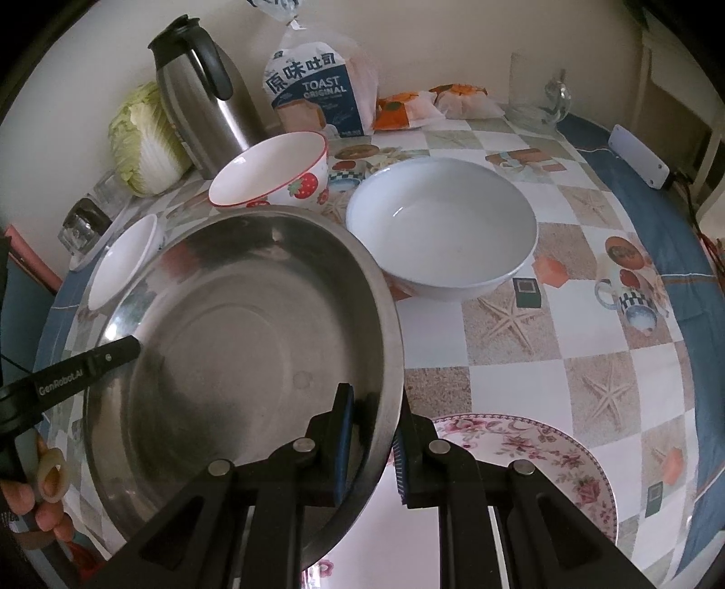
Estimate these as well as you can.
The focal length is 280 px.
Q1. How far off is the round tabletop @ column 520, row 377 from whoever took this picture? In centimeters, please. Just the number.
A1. 14.8

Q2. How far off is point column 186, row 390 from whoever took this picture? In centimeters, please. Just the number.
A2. 14.9

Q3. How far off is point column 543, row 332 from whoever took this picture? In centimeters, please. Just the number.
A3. 15.8

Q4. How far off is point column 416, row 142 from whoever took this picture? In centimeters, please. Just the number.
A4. 28.1

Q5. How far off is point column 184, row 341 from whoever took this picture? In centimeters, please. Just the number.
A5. 16.6

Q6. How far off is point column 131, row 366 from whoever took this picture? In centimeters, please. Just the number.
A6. 15.9

